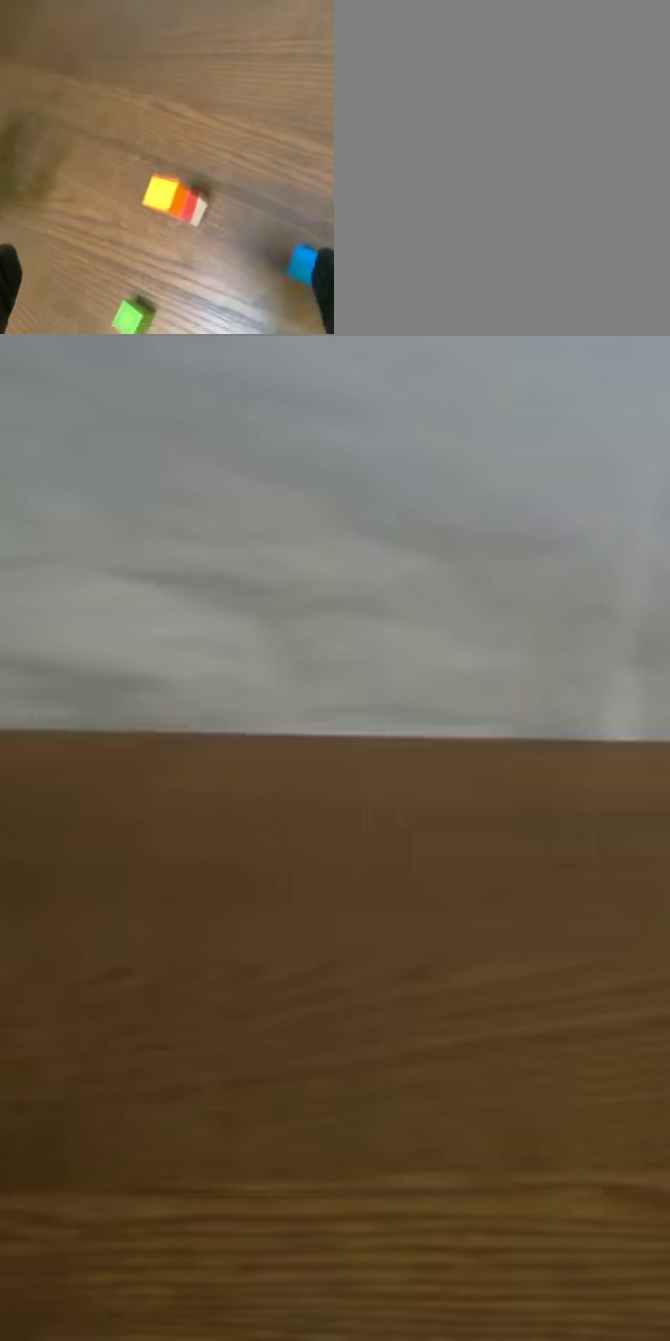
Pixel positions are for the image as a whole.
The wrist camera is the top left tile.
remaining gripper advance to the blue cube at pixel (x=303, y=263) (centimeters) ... 10.6
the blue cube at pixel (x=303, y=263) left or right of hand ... right
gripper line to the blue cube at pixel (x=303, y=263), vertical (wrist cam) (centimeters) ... down by 10.5
